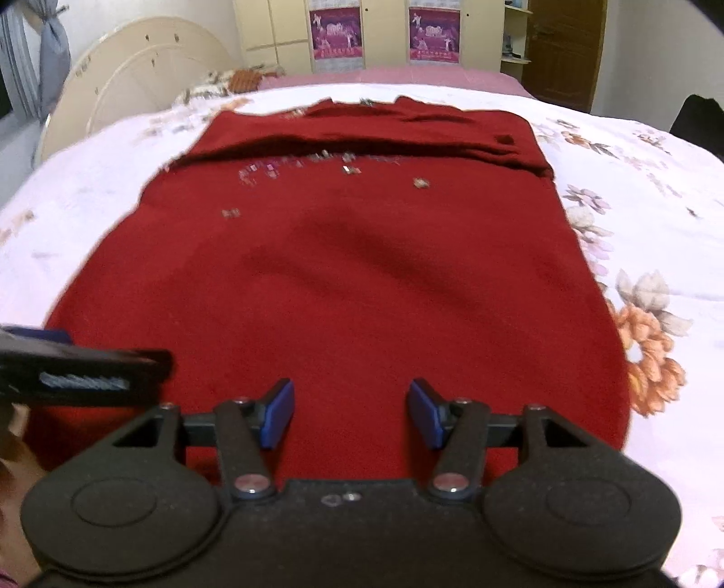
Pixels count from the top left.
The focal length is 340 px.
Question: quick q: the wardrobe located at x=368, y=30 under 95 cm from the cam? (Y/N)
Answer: N

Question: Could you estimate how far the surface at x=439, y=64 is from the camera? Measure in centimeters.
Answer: 208.2

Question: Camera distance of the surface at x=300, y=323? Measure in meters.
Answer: 0.190

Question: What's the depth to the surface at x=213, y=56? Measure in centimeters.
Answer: 167.0

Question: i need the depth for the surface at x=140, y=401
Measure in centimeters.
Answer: 13.1

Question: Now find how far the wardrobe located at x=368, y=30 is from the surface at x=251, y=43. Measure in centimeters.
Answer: 95.2

